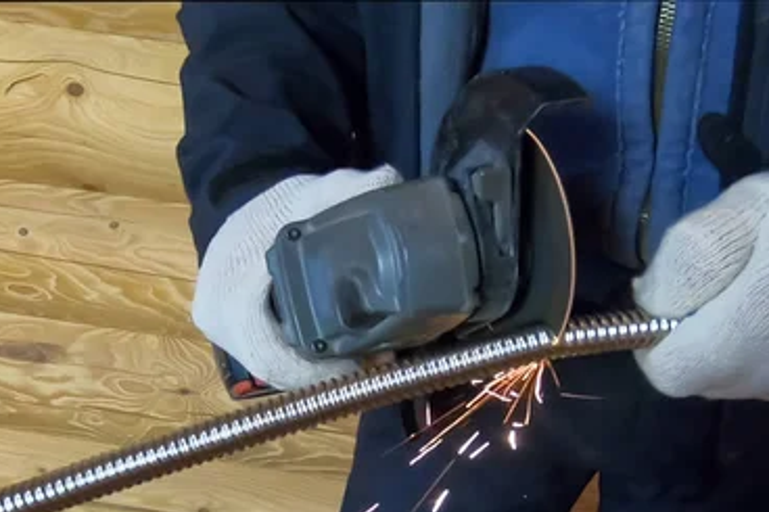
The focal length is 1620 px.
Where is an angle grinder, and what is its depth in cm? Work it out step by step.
Location: (435, 239)
Opposite edges: (230, 393), (586, 101)
Span in the image = √((586 − 230)² + (393 − 101)²) = 460 px
Actual span ≈ 19.5 cm
Distance from the camera = focal length × actual span ÷ span in the image = 1620 × 19.5 ÷ 460 = 68.7 cm
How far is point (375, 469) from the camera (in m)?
0.934
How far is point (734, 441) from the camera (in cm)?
78.5
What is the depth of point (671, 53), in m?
0.751
